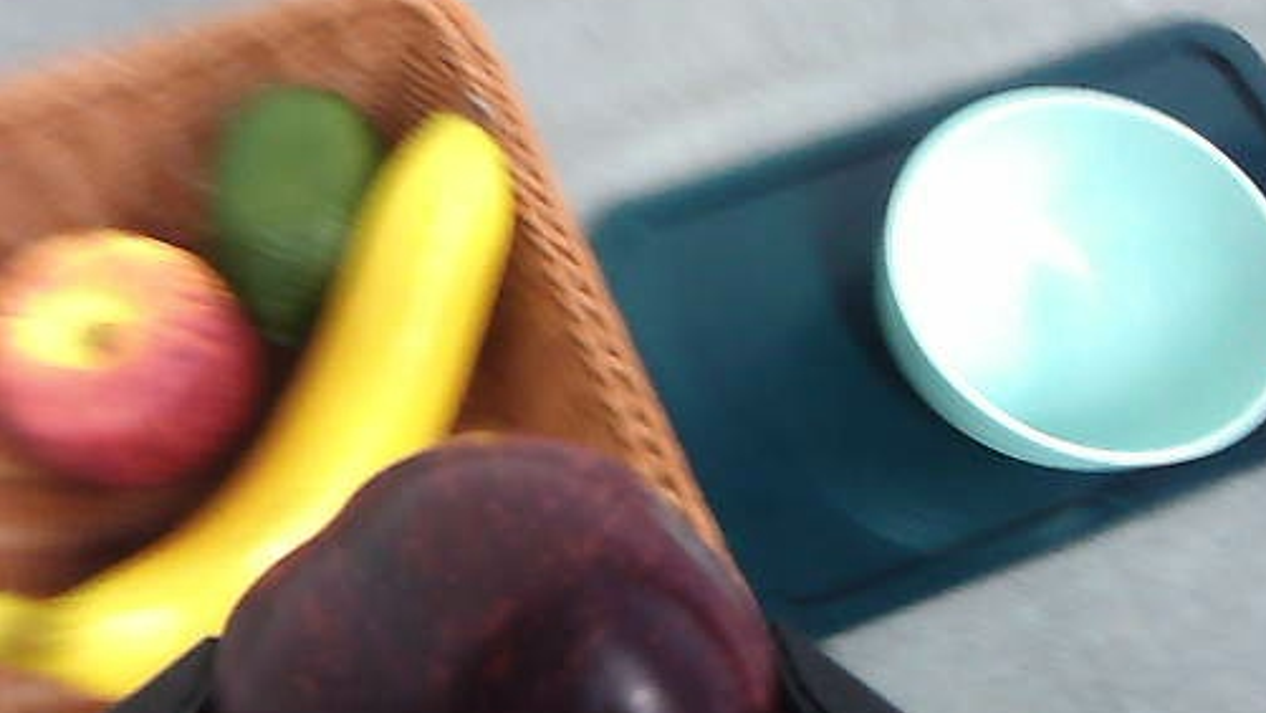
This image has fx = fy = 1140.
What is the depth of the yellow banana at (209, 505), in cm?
30.5
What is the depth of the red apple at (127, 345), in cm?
30.2
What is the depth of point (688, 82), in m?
0.427
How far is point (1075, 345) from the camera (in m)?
0.388
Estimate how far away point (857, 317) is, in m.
0.392
